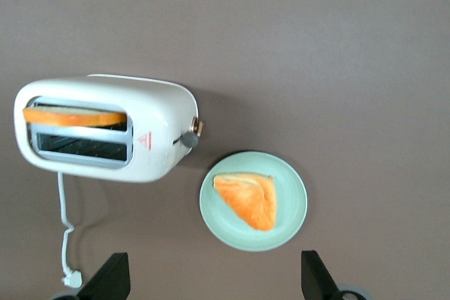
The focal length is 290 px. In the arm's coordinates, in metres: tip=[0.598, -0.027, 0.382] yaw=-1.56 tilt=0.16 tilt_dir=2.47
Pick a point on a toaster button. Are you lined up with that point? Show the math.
Toaster button: at (190, 140)
Where the gripper would land: (253, 123)
Offset right in the image: about -0.084 m
Offset up in the image: about -0.002 m
Image right, in the arm's axes = (cos(yaw), sin(yaw)) = (cos(-1.56), sin(-1.56)) = (0.011, -1.000)
Image up, in the arm's axes = (-sin(yaw), cos(yaw)) = (1.000, 0.011)
Move = offset right * image right + offset up * image up = -0.084 * (0.011, -1.000) + (-0.002) * (1.000, 0.011) = (-0.003, 0.084) m
Target = tip + move = (0.598, -0.027) + (-0.003, 0.084) = (0.595, 0.057) m
Length of the move = sqrt((-0.003)^2 + 0.084^2) = 0.084 m
Lined up (within 0.02 m)? 0.084 >= 0.02, so no
